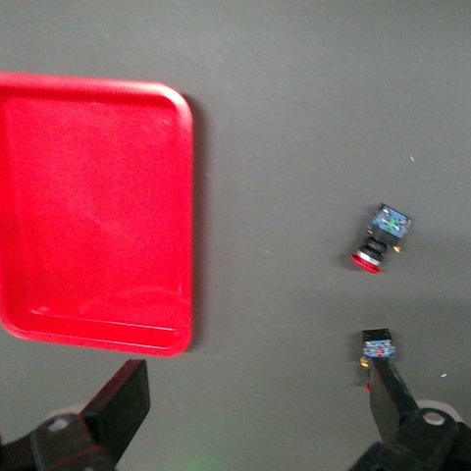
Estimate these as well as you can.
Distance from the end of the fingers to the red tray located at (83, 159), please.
The gap is 16.3 inches.
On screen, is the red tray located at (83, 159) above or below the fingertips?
The red tray located at (83, 159) appears above the fingertips in the shot.
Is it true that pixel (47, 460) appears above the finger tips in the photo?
No.
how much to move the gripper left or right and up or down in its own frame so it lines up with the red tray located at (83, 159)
It's 9.3 inches to the left and 5.3 inches up.
